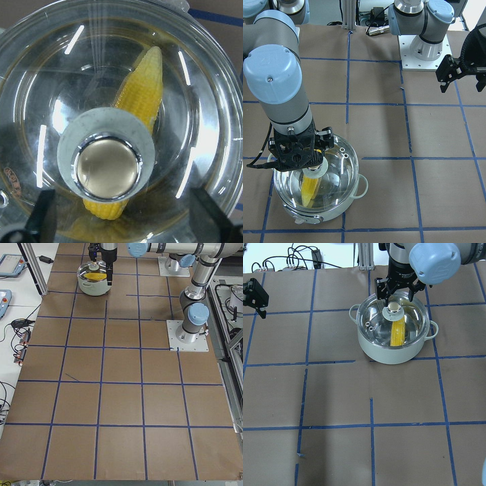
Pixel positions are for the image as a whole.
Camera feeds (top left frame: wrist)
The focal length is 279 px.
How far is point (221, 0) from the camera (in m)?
0.344
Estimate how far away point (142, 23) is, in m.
0.235
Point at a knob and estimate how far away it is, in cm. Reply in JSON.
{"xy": [108, 167], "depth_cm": 17.2}
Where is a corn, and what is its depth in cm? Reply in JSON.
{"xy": [144, 90], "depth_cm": 27.1}
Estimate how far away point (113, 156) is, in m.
0.171
